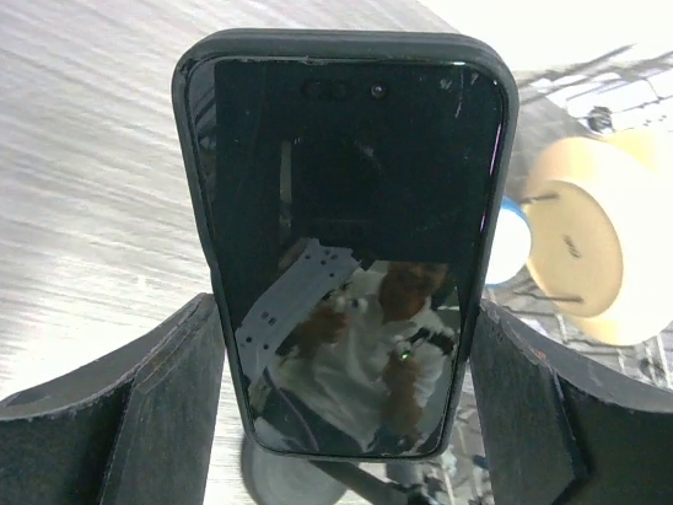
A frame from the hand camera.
At what distance from the camera does the surface at <150, 498> appear (centimetres)? Spell it out.
nine centimetres
Estimate the true distance between the surface at <150, 498> and the surface at <318, 42>. Give it in centimetres. Spell it out.
nine centimetres
Tell me the distance between the surface at <289, 478> and the surface at <424, 44>. Give it in centimetres. Spell it out.
thirty-seven centimetres
What is the direct line distance between the surface at <182, 242> and the surface at <154, 454> (centimetres)? Spell it out.
thirty centimetres
nearer the camera? the surface at <154, 454> or the surface at <343, 234>
the surface at <154, 454>
Depth to the surface at <182, 242>, please. Give it in centimetres. Spell it out.
thirty-seven centimetres
Need to know if the surface at <318, 42> is further from the camera than the surface at <289, 478>.
no
